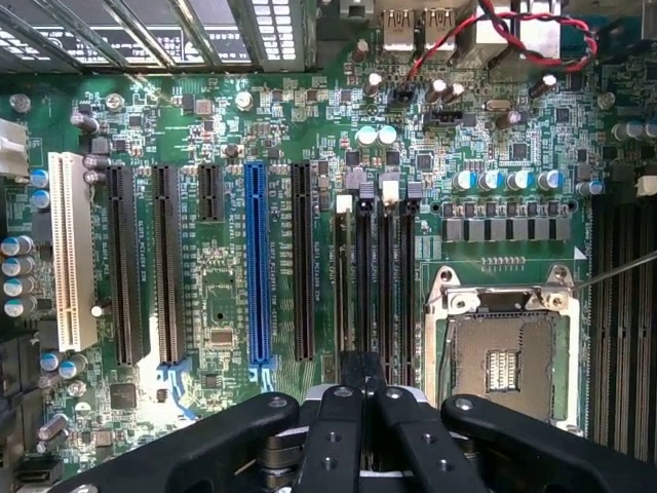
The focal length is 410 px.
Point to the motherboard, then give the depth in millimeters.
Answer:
(205, 205), 181 millimeters

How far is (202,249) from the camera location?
18.9 centimetres

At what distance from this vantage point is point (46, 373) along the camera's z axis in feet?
0.606

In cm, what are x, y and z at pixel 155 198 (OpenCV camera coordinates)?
(-7.6, -2.3, 17.8)

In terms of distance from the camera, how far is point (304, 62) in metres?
0.177

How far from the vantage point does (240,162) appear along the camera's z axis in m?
0.188

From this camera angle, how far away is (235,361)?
0.632ft

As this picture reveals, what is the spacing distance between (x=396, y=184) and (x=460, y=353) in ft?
0.289

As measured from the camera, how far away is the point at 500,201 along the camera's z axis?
192mm

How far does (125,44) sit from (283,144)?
85mm

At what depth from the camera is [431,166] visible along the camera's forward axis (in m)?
0.190

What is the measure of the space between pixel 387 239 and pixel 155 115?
0.398ft

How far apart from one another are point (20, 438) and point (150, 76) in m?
0.171

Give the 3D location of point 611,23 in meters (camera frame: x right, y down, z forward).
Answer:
(0.128, -0.103, 0.180)

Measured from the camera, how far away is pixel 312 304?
7.42 inches
